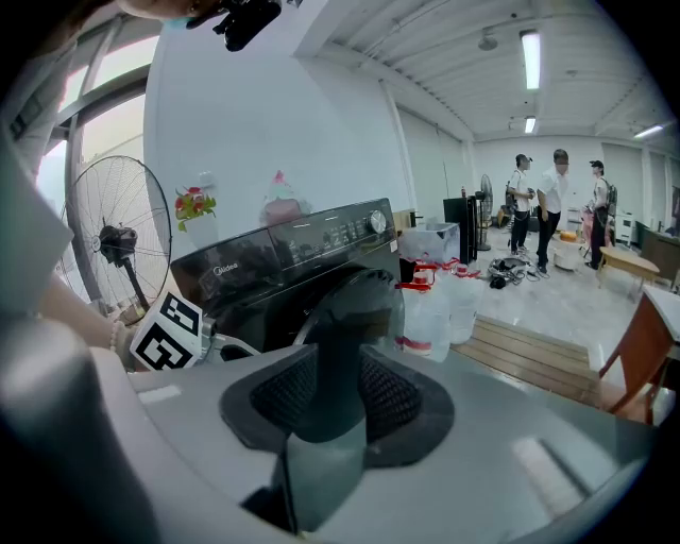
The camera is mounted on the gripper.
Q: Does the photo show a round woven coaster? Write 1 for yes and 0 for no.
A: 0
